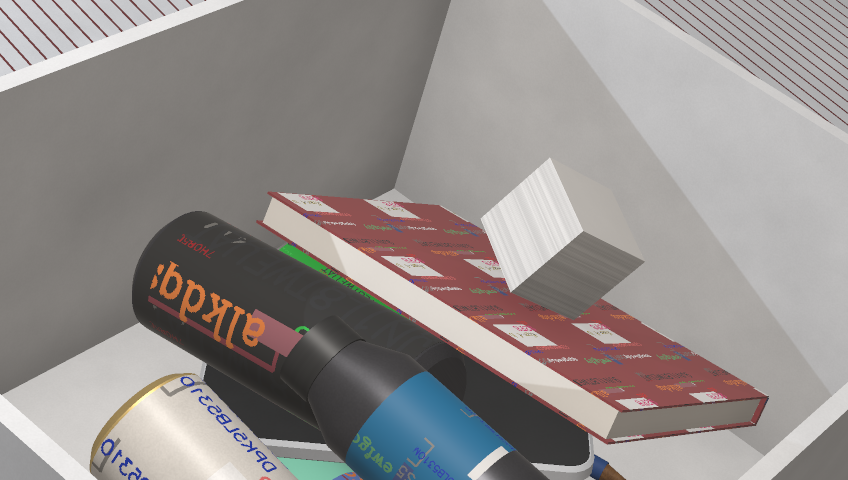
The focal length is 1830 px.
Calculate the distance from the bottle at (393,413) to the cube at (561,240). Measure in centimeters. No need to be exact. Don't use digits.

eleven centimetres

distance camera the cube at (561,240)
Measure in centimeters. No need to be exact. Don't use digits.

sixty-nine centimetres

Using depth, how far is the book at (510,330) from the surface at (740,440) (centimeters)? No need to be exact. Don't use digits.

twenty-four centimetres

